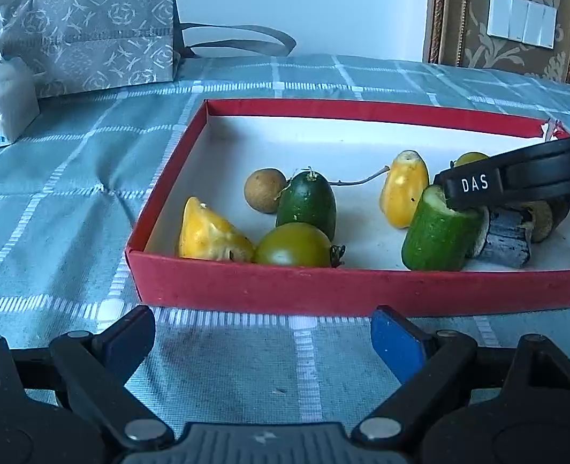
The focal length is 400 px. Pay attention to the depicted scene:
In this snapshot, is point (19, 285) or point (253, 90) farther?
point (253, 90)

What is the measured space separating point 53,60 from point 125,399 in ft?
1.514

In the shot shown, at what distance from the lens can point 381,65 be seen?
535 mm

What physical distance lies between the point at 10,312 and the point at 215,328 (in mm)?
109

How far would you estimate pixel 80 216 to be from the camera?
23.0 centimetres

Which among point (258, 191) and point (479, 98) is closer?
point (258, 191)

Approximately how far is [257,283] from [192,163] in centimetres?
13.1

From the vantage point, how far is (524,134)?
310 millimetres

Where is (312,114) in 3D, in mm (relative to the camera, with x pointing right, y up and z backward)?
(23, 93, -309)

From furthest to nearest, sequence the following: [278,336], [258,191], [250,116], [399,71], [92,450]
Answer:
[399,71], [250,116], [258,191], [278,336], [92,450]

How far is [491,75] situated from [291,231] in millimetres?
561

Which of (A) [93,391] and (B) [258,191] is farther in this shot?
(B) [258,191]

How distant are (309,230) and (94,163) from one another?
0.648 feet

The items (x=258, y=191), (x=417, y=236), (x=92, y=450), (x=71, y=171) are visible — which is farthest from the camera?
(x=71, y=171)

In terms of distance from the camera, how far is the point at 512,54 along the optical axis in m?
0.643

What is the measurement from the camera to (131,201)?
247 mm

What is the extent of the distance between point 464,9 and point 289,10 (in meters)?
0.321

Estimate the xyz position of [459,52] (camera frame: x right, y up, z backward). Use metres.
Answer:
(0.325, 0.325, -0.634)

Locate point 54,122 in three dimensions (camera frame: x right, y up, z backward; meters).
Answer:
(-0.241, 0.113, -0.360)

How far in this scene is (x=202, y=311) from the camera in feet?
0.589

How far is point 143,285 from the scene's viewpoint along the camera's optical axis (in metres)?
0.169

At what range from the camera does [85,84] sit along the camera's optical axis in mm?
399

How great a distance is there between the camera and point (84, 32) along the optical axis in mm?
384
